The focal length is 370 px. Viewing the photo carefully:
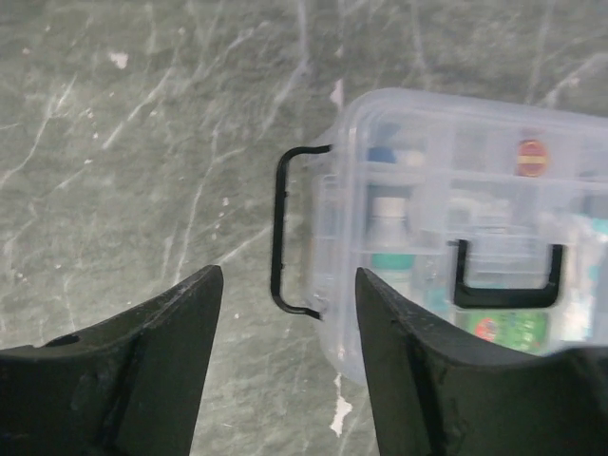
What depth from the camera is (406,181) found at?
0.677 feet

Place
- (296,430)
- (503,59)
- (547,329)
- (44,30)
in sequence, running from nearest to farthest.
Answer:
1. (547,329)
2. (44,30)
3. (296,430)
4. (503,59)

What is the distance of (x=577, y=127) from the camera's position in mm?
233

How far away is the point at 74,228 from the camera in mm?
286

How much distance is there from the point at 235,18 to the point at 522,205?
0.259 m

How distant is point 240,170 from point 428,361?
26.1 centimetres

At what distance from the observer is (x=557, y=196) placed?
9.20 inches

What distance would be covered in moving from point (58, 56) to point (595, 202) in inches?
15.52

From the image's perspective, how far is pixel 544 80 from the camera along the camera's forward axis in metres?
0.377

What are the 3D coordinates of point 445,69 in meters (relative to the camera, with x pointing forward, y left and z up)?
(0.350, -0.135, 0.152)

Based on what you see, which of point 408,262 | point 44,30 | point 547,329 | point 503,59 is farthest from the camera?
point 503,59

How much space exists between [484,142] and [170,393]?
8.15 inches

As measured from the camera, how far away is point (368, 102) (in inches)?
7.66

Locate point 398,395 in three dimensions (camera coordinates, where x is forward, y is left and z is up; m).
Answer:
(0.093, -0.024, -0.042)

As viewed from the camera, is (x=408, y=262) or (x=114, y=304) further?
(x=114, y=304)

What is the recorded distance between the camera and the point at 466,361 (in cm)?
6.9

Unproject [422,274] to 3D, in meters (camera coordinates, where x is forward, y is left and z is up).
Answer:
(0.213, -0.068, -0.025)

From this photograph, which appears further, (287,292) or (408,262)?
(287,292)

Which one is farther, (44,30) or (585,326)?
(44,30)

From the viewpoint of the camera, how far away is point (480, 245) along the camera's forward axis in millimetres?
218

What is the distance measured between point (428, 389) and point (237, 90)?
0.288 metres

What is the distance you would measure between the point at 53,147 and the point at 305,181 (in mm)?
198

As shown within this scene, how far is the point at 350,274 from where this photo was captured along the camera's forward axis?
7.93 inches
